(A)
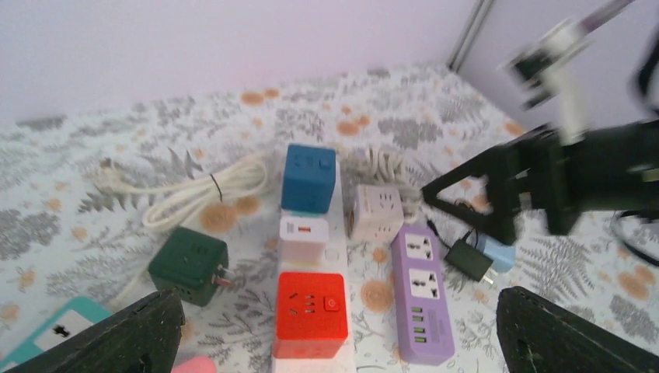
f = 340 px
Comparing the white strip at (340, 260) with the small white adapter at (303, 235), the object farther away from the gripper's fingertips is the white strip.
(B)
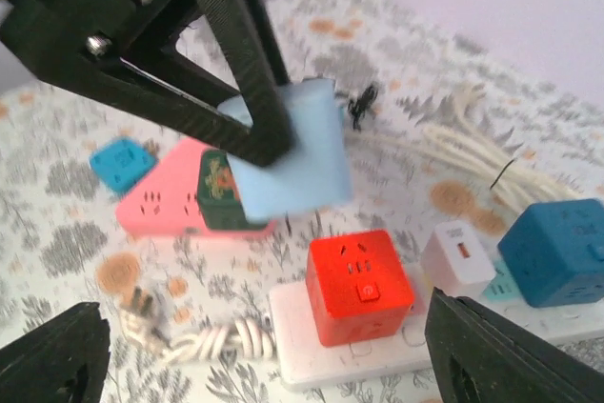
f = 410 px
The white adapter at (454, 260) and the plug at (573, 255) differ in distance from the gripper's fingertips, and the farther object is the plug.
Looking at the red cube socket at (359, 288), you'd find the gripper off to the left in this shot.
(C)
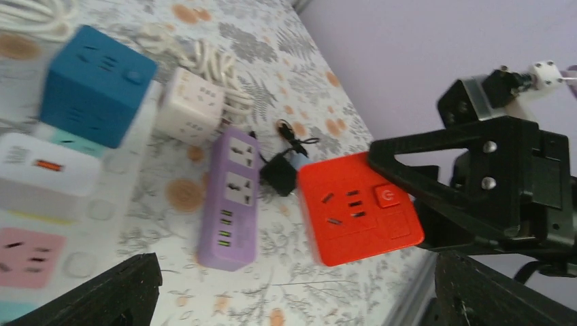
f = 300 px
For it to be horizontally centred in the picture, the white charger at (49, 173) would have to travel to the right.
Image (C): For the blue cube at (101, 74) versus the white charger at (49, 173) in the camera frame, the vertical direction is up.
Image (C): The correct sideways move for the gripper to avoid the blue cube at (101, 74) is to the right.
